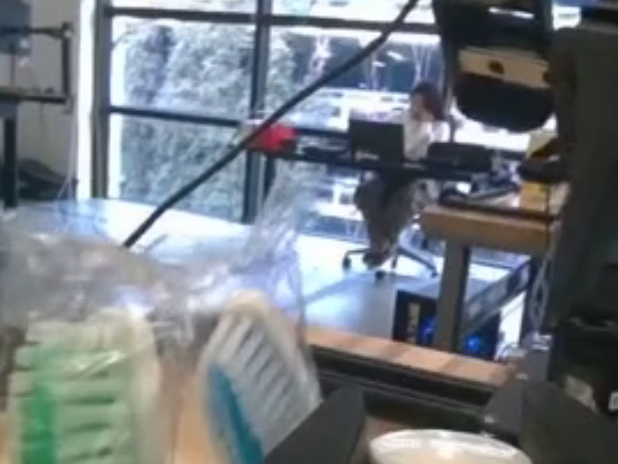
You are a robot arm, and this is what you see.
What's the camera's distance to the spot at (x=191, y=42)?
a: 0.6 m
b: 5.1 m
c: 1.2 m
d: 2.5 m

b

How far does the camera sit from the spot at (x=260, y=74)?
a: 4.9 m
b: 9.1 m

a

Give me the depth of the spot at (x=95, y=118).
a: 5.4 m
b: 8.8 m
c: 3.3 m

a

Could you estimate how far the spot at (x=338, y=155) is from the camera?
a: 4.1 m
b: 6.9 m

a

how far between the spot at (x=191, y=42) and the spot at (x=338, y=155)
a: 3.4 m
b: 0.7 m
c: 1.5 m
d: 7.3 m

c

